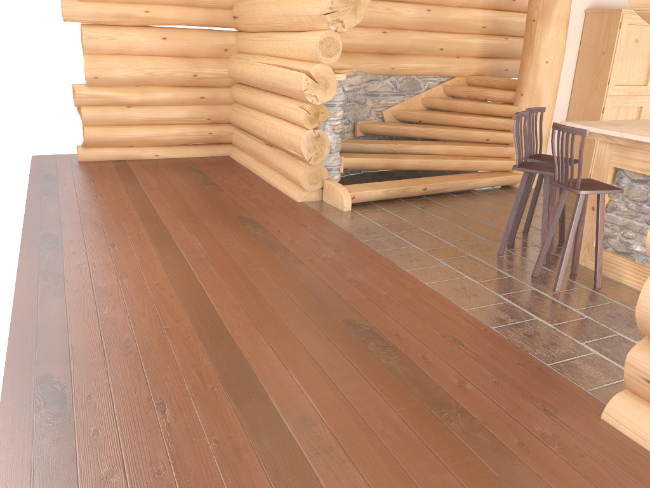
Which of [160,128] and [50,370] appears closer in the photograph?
[50,370]

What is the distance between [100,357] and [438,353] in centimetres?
210

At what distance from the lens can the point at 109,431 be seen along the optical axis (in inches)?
109

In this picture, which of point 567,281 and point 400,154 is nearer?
point 567,281

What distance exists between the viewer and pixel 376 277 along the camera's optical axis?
4757 mm

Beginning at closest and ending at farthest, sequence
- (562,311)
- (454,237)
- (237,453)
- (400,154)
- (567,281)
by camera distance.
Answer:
(237,453)
(562,311)
(567,281)
(454,237)
(400,154)

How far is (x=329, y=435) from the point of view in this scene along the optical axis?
2817 mm

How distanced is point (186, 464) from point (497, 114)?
6947mm

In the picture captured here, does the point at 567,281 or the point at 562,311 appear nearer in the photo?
the point at 562,311

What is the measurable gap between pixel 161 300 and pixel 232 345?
878mm

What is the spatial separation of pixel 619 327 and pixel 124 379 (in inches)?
133

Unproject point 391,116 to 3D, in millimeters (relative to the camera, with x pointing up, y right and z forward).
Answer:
(1918, 1009, 8485)

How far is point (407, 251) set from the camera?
539cm

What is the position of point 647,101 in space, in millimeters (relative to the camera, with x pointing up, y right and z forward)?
(2021, 4578, 7983)

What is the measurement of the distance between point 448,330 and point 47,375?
2543 millimetres

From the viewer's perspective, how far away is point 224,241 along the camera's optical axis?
5456mm

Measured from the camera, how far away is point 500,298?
14.6 ft

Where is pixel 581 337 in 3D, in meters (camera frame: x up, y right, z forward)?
(-0.65, 1.77, 3.89)

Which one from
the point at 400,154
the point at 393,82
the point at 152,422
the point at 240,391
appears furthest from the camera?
the point at 393,82

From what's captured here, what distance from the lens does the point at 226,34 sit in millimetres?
8897

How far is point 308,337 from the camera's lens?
3.74 m

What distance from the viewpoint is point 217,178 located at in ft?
25.9

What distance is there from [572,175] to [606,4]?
4.94m
